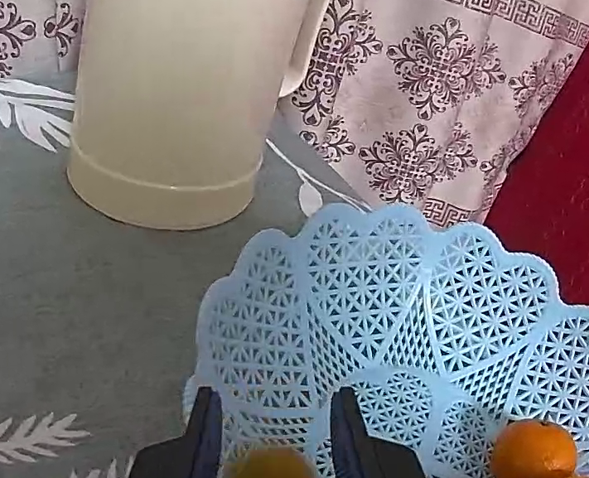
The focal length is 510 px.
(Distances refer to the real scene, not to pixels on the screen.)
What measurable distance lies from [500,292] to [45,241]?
0.795 ft

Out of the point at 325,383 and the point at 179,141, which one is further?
the point at 179,141

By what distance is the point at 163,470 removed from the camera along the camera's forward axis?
0.084 metres

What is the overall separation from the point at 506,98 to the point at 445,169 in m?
0.169

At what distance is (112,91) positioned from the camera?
0.817 ft

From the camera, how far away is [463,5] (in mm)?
604

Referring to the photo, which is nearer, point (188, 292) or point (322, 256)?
point (322, 256)

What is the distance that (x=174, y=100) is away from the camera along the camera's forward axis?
25.0cm

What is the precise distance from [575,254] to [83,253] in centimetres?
91.9

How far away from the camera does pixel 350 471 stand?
92 millimetres

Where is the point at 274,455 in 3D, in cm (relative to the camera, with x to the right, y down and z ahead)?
(-0.6, 7.2, 16.0)

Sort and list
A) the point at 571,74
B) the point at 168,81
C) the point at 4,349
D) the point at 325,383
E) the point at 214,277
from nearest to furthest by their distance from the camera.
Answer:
the point at 4,349
the point at 325,383
the point at 168,81
the point at 214,277
the point at 571,74

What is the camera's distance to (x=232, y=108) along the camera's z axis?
0.873 ft

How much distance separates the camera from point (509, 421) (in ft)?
0.759

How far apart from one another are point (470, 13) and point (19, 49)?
21.55 inches

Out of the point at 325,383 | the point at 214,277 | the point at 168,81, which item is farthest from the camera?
the point at 214,277

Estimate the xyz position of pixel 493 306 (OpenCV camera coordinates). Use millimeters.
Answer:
(105, 34, 253)

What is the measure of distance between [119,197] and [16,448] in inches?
6.11

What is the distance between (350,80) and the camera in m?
0.689

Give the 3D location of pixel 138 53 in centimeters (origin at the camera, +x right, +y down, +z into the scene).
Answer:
(-7.6, -9.4, 23.4)

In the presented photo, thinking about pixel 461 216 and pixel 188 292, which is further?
pixel 461 216

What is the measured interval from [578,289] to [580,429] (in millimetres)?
783

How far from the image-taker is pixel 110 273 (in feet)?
0.802
